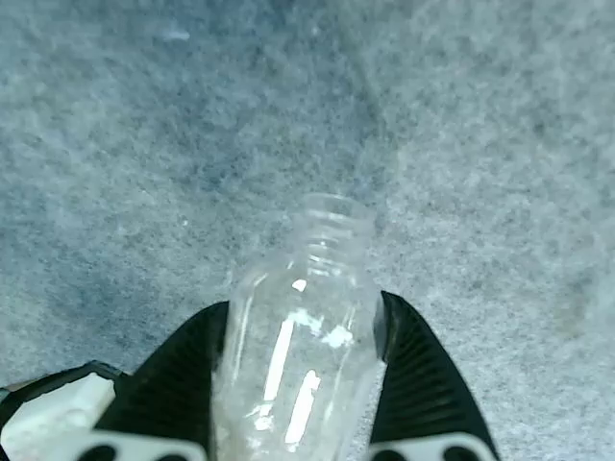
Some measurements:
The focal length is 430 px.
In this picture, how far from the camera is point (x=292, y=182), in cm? 13.6
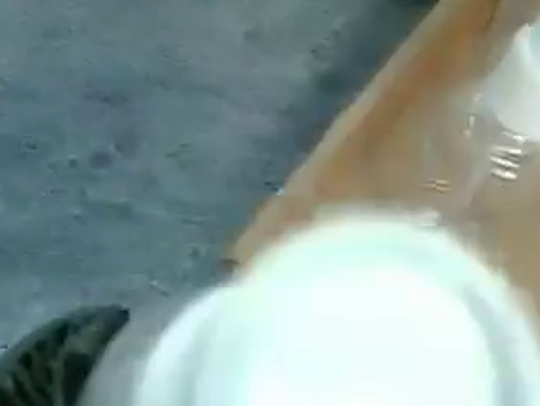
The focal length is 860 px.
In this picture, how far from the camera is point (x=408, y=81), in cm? 29.9
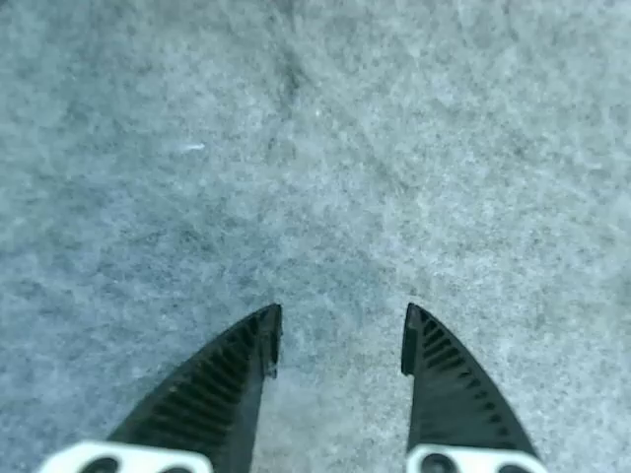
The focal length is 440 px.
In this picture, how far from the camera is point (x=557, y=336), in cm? 14.3
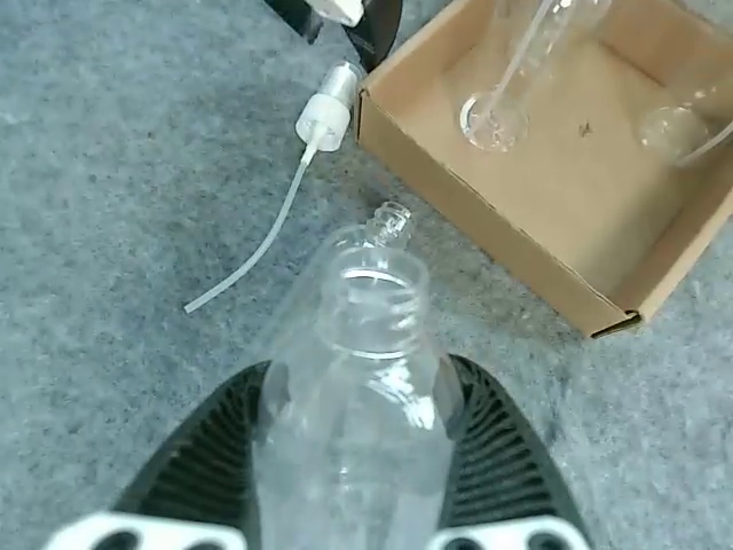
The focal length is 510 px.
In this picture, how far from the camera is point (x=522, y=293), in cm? 24.3
